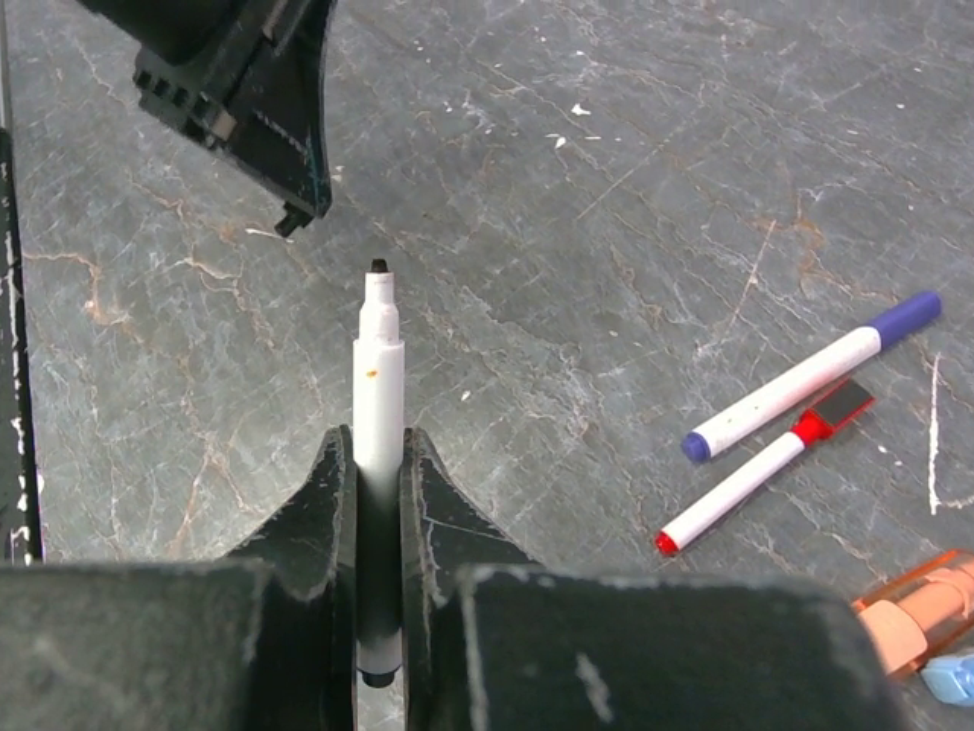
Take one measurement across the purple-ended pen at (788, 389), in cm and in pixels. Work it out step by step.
True size ≈ 12.3 cm
Endpoints: (686, 453), (938, 297)
Apparent size = √((938 − 686)² + (453 − 297)²) = 296 px
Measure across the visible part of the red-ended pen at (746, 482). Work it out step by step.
True size ≈ 10.5 cm
Endpoints: (662, 553), (862, 387)
Apparent size = √((862 − 662)² + (553 − 387)²) = 260 px
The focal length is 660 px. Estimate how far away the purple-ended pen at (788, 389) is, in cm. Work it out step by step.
Depth = focal length × true size / apparent size = 660 × 12.3 / 296 = 27.4 cm
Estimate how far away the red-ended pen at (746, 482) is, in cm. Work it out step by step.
Depth = focal length × true size / apparent size = 660 × 10.5 / 260 = 26.7 cm
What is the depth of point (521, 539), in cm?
27.8
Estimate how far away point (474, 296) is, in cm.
33.4
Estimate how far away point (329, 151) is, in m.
0.400
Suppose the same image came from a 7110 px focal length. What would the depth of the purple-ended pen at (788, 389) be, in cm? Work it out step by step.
Depth = focal length × true size / apparent size = 7110 × 12.3 / 296 = 295.4 cm
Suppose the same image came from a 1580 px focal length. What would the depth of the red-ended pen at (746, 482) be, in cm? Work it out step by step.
Depth = focal length × true size / apparent size = 1580 × 10.5 / 260 = 63.8 cm
